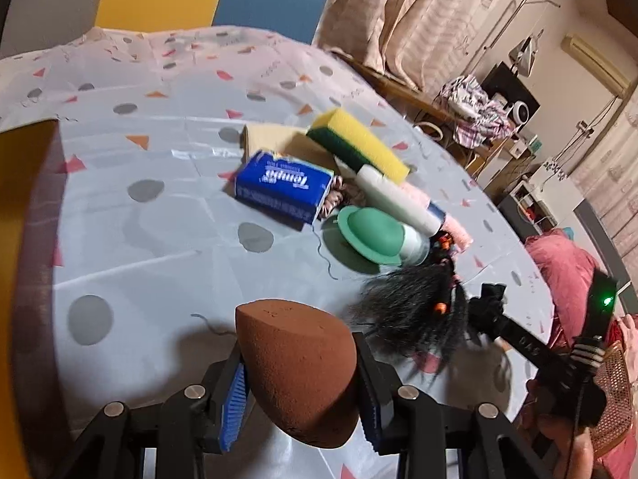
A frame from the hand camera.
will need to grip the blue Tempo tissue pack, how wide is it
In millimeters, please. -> 76
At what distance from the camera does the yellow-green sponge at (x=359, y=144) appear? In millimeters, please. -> 242
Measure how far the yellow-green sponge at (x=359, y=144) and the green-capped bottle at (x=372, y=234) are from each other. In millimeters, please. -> 90
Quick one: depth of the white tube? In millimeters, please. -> 249
